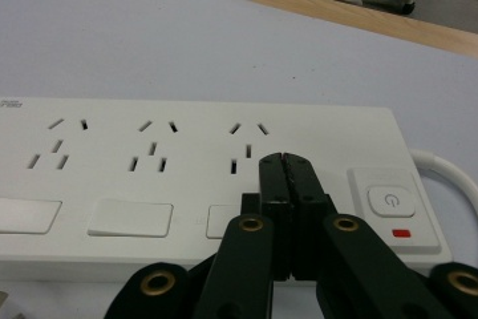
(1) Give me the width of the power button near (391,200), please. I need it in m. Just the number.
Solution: 0.018
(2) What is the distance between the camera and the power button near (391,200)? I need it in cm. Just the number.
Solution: 11.5
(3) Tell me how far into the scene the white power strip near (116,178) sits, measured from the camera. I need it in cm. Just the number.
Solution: 12.1
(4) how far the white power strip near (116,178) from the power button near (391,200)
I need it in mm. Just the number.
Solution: 113
